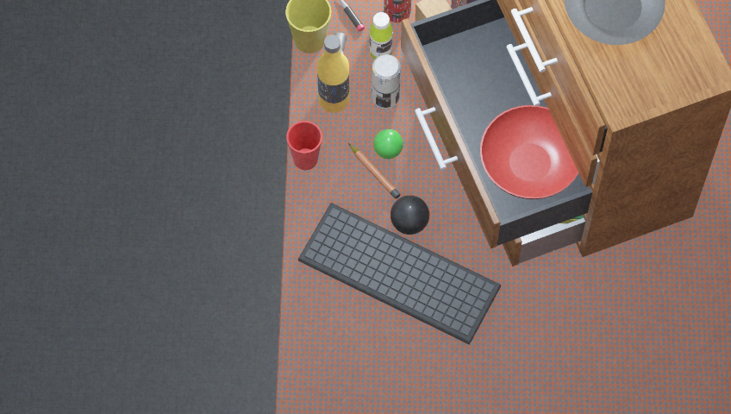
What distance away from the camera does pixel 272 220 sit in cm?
499.8

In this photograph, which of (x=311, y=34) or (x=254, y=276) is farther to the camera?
(x=254, y=276)

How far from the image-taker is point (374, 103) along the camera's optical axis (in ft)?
13.621

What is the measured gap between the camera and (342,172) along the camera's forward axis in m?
4.102

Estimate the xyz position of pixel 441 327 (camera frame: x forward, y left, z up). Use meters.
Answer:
(3.960, -0.140, -0.221)

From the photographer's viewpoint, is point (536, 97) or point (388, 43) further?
point (388, 43)

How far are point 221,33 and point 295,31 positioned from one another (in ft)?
3.610

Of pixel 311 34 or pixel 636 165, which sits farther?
pixel 311 34

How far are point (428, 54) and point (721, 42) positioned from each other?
0.605 metres

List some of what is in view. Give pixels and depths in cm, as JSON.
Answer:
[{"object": "marker", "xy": [353, 16], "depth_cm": 422.3}, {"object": "bottle", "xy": [333, 77], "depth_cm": 402.3}]

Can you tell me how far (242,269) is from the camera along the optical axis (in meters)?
4.948

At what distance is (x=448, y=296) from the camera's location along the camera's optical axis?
398.1 cm

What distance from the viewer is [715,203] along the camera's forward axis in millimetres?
4077

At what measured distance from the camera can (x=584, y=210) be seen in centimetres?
389.5

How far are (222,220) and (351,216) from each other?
3.278 ft

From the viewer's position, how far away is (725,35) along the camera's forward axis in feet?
13.856

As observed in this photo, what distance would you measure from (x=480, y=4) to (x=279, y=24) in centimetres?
129.3

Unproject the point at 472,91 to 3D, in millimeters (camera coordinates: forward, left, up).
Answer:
(4006, -199, 214)
